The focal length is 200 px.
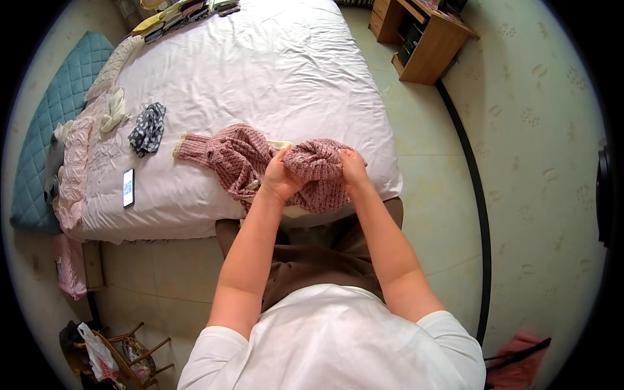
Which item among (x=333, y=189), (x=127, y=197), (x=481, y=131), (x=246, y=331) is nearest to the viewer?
(x=246, y=331)

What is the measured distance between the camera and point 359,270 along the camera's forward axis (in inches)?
20.22

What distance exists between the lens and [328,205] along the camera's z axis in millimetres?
544

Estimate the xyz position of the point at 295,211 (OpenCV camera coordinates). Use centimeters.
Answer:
(-3.4, 4.3, 60.1)

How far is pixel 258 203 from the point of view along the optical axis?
14.92 inches

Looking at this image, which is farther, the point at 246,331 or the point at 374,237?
the point at 374,237

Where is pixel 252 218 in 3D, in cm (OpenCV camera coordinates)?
(-10.1, 4.0, 36.7)

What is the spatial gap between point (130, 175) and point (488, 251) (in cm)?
217.5

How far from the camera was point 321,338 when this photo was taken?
0.214 metres

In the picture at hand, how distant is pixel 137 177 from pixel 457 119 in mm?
2121

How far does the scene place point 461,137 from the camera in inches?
47.98

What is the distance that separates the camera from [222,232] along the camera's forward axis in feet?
2.072

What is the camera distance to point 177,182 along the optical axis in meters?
0.592

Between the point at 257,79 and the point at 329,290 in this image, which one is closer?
the point at 329,290

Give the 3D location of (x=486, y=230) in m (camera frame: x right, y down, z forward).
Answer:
(1.334, 0.246, 1.014)

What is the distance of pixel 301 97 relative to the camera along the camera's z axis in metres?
0.664

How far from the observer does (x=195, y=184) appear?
59.6cm

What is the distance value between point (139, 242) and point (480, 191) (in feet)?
8.184

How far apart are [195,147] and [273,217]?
439mm

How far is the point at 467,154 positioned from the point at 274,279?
5.290 feet

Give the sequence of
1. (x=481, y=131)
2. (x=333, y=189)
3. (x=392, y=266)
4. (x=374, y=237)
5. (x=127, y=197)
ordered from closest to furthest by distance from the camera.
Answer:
(x=392, y=266) < (x=374, y=237) < (x=333, y=189) < (x=127, y=197) < (x=481, y=131)

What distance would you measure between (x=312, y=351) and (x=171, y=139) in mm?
808

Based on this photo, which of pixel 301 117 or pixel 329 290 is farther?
pixel 301 117
